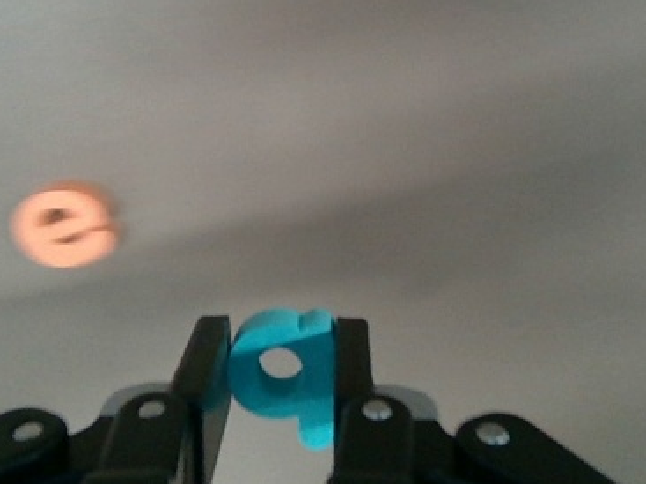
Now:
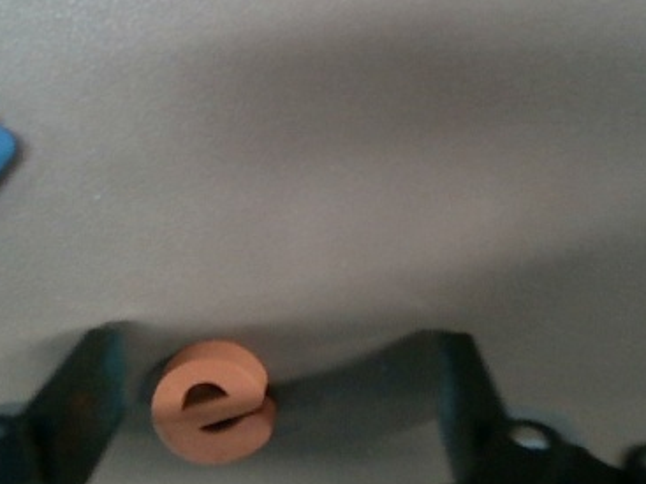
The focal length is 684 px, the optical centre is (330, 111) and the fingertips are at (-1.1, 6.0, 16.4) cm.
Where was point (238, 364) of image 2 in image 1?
[88, 194]
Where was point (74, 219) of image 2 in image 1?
out of view
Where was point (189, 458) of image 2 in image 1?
[41, 262]
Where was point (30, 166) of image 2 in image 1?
out of view
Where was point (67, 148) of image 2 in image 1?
out of view
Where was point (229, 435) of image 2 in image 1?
[78, 245]
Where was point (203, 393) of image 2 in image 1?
[57, 215]
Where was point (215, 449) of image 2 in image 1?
[64, 255]
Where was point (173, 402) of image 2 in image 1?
[30, 222]
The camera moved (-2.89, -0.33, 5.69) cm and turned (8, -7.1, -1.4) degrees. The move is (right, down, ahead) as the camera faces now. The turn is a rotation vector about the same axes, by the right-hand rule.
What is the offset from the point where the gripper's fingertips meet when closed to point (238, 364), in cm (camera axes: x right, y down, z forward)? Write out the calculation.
Match in image 1: (88, 194)
Lens distortion: small
Corrected for the turn = (88, 194) rotated by (-8, 7.1, 1.4) degrees = (172, 284)
Disparity in y = 284 - 364 = -80 px
Pixels from centre = 284 - 111 = 173 px
Depth = (focal length * move down - pixels from centre * move ahead) / disparity = (684 * (-0.33) - 173 * 5.69) / (-80) = (-225.72 - 984.37) / (-80) = -1210.09 / (-80) = 15.1 cm
Right of the camera = (x - centre x) * depth / focal length = (238 - 330) * 15.1 / 684 = -2.0 cm
Down from the camera = (y - centre y) * depth / focal length = (364 - 111) * 15.1 / 684 = 5.6 cm
Offset = (right, down, depth) - fingertips = (-2.0, 5.6, 15.1) - (-1.1, 6.0, 16.4) = (-0.9, -0.4, -1.3) cm
Between the fingers? yes
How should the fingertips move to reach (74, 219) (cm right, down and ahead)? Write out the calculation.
Match in image 1: out of view, so can't triangulate
Estimated depth: about 15.0 cm
Right of the camera = (x - centre x) * depth / focal length = (74 - 330) * 15.0 / 684 = -5.6 cm
Down from the camera = (y - centre y) * depth / focal length = (219 - 111) * 15.0 / 684 = 2.4 cm
Offset = (right, down, depth) - fingertips = (-5.6, 2.4, 15.0) - (-1.1, 6.0, 16.4) = (-4.5, -3.6, -1.4) cm
Between the fingers? no
